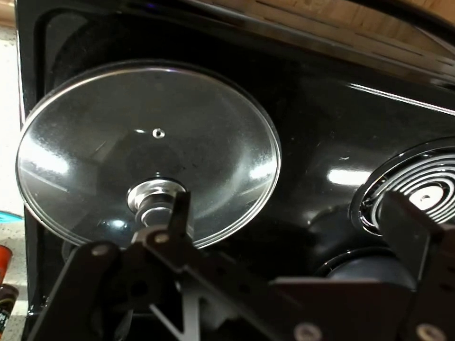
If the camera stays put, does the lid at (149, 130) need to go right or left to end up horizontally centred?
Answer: right
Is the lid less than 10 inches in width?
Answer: yes
